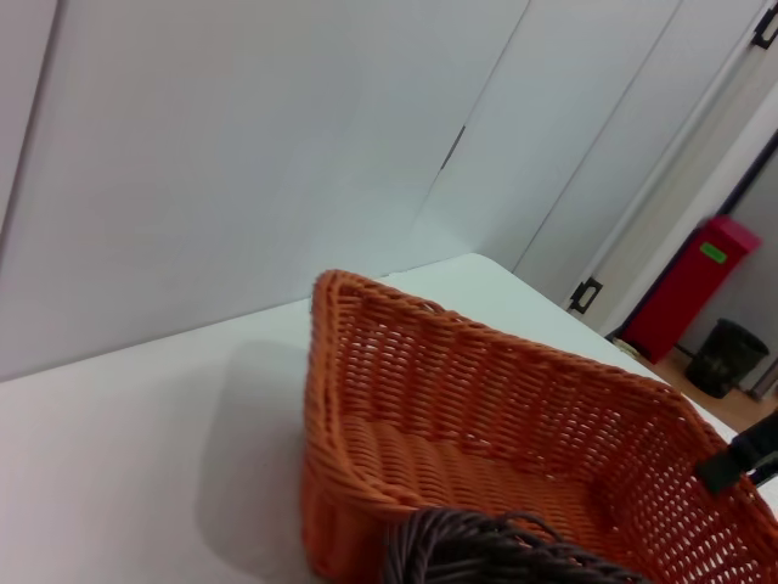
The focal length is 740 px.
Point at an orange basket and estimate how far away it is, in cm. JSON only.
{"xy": [485, 426], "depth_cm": 54.5}
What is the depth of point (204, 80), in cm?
37.7
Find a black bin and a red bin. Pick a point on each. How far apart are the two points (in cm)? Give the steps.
Black bin: at (727, 357), depth ≈ 308.8 cm
Red bin: at (694, 286), depth ≈ 298.6 cm
Difference in the image plane ≈ 34.0 cm
Depth difference = 308.8 - 298.6 = 10.2 cm
Distance = √(difference in the image plane² + depth difference²) = √(34.0² + 10.2²) = 35.5 cm
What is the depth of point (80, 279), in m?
0.409
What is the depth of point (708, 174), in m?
2.357
